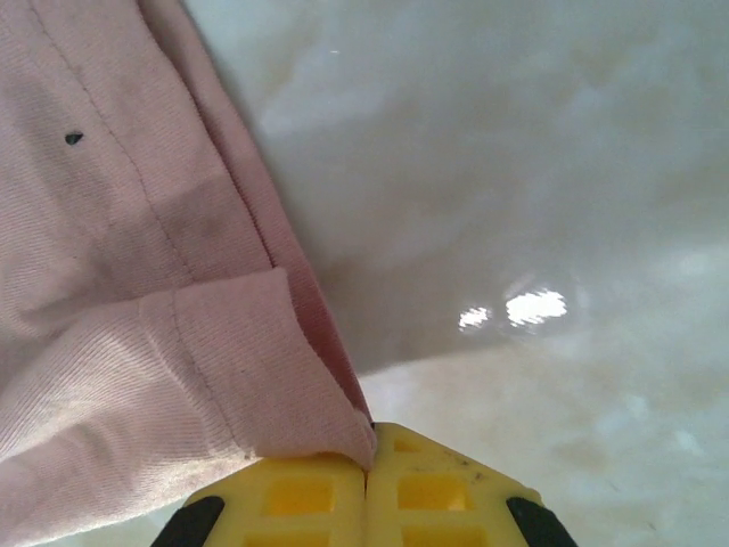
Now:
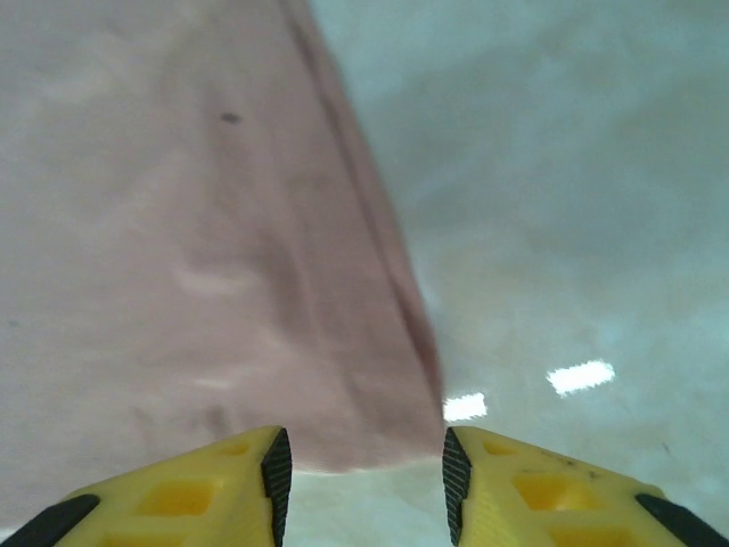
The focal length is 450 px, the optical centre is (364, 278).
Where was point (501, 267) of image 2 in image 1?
[496, 346]
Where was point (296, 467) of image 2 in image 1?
hidden
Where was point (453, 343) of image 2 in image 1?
[431, 422]
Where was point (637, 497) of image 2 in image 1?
on the gripper
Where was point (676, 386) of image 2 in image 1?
[674, 473]
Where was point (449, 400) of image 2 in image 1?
hidden
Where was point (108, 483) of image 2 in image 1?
on the gripper
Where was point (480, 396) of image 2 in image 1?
hidden
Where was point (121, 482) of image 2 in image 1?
on the gripper
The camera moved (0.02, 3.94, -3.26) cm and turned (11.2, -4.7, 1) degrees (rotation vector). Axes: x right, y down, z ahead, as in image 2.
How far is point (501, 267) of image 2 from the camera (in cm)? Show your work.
Match in image 1: (496, 346)
Lens distortion: small
Corrected for the turn = (496, 346) rotated by (-11.2, 4.7, -1) degrees = (547, 441)
Parallax in y = 441 - 267 = 174 px
Pixels from centre = 441 - 278 = 163 px
Depth = (focal length · move down - pixels from centre · move ahead) / parallax = (450 · 3.94 - 163 · (-3.26)) / 174 = (1773 - (-531.38)) / 174 = 2304.38 / 174 = 13.2 cm
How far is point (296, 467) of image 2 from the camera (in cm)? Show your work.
Match in image 1: hidden, so can't triangulate
Estimated depth ≈ 15.9 cm
